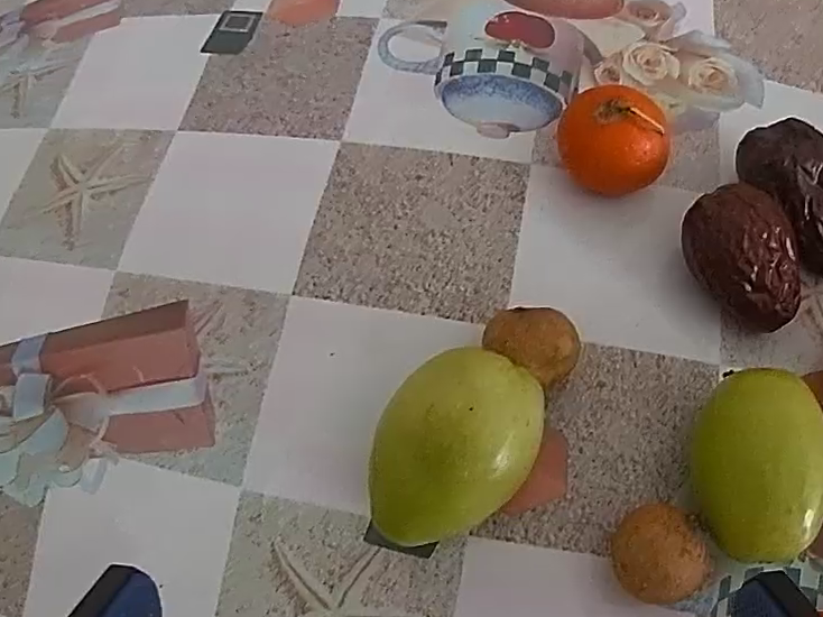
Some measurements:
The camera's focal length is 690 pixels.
From where the picture was taken, the brown fruit at 737,230 is about 180 mm away.
At full length, the green fruit at 456,442 measures close to 53 mm.
A gripper closing on the green fruit at 456,442 needs an opening of about 37 mm.
Measured point to point, the brown fruit at 737,230 and the green fruit at 456,442 are 100 mm apart.
The green fruit at 456,442 has a depth from the camera of 158 mm.
